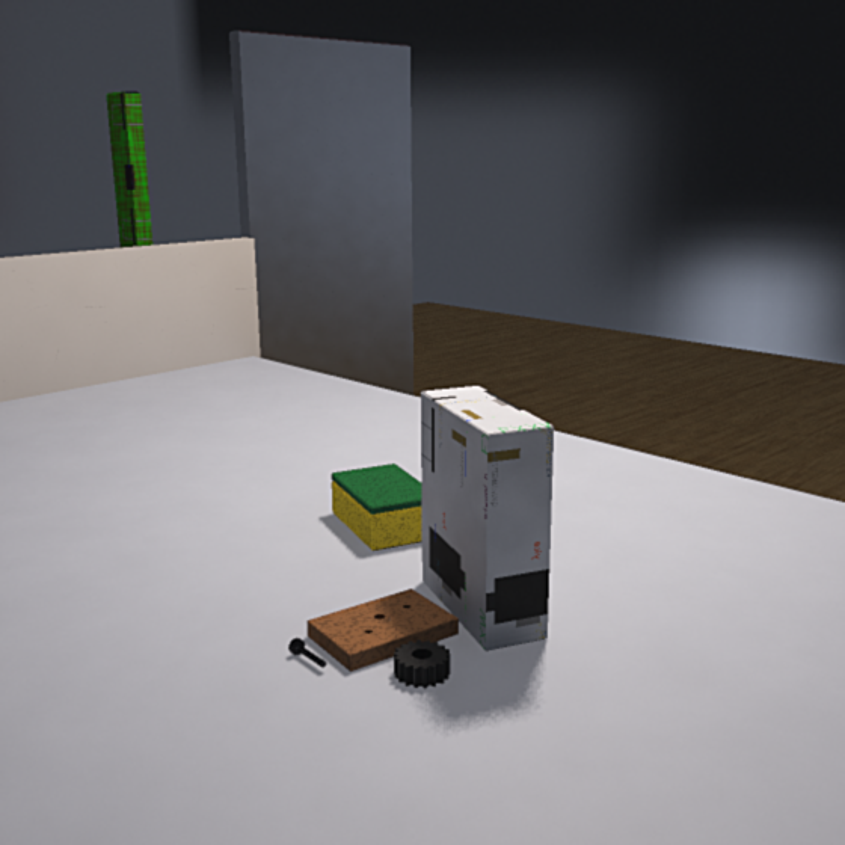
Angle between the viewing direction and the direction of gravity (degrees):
74°
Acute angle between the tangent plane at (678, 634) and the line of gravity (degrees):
90°
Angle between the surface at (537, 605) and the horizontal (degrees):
90°
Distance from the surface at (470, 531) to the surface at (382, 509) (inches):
6 inches
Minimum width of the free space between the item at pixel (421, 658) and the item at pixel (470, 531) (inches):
1 inch
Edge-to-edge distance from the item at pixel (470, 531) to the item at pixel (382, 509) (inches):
2 inches
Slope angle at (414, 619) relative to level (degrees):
0°
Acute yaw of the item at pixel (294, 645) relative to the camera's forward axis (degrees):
40°
